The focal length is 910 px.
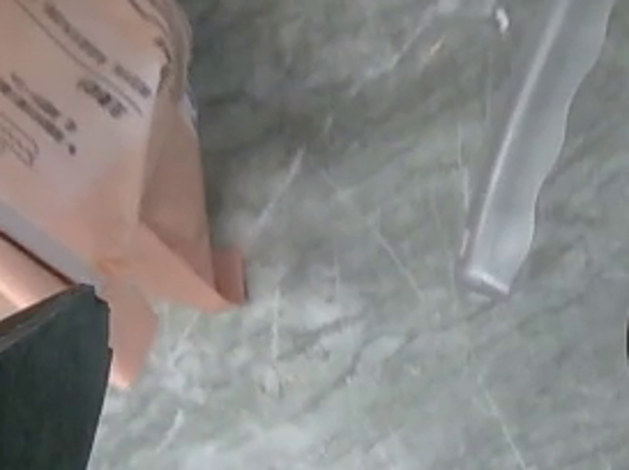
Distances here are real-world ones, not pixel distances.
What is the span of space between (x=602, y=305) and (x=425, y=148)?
0.082 metres

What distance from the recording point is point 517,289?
311 millimetres

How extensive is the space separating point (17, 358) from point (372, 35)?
22.6cm

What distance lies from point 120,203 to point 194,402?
11.5cm

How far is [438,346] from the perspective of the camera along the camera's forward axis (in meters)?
0.318

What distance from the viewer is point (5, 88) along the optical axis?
0.825 ft

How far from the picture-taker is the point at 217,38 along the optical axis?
33.2 centimetres

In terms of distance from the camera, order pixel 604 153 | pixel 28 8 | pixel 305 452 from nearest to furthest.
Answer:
1. pixel 28 8
2. pixel 604 153
3. pixel 305 452

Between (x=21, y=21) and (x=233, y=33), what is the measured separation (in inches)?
3.50

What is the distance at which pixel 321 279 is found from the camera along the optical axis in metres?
0.327

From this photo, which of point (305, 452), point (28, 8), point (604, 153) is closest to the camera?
point (28, 8)

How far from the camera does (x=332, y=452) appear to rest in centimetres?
32.8

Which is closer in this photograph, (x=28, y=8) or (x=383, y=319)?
(x=28, y=8)

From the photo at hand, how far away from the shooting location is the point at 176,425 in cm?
34.1

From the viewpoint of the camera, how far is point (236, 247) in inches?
13.12

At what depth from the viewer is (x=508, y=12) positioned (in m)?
0.309

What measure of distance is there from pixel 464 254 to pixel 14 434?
21.7 centimetres

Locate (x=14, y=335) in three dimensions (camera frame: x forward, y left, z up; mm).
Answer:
(122, 39, -13)

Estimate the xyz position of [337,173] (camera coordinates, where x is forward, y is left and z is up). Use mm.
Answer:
(324, -9, 22)

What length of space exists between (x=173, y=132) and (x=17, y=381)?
19.5 cm

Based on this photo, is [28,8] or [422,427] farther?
[422,427]

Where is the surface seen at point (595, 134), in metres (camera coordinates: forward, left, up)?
(0.304, -0.097, 0.034)

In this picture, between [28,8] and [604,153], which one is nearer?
[28,8]
